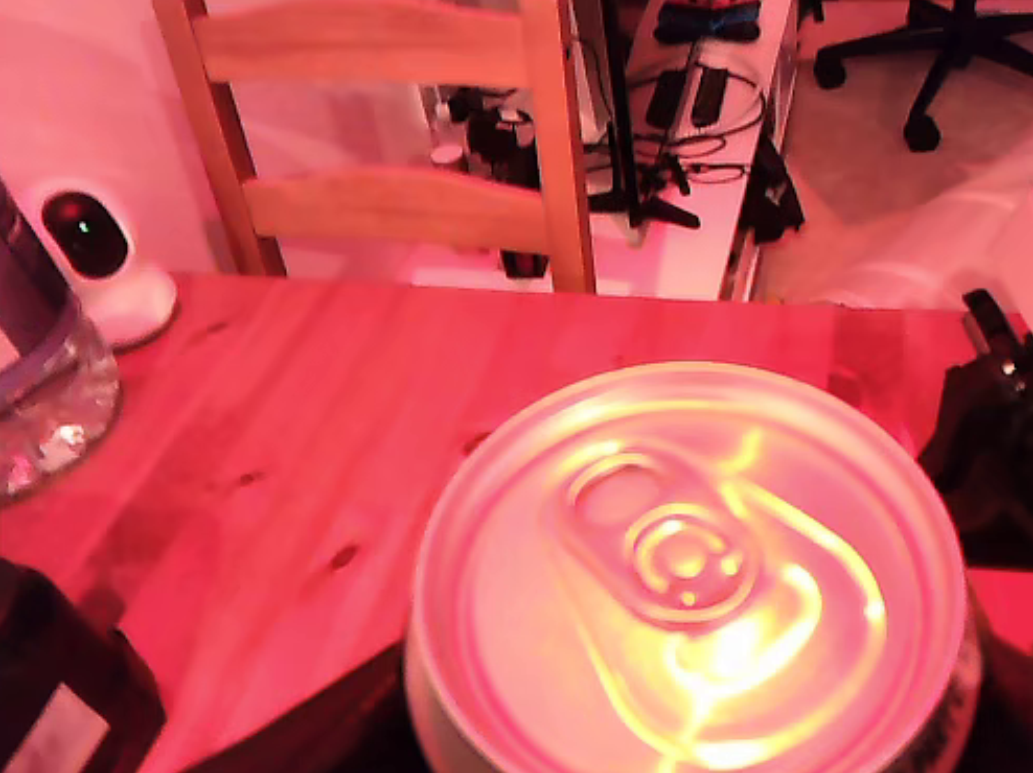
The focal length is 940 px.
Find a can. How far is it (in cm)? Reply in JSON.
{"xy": [695, 661], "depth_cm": 8.6}
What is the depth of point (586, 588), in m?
0.091
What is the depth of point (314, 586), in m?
0.537
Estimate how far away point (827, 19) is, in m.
2.638
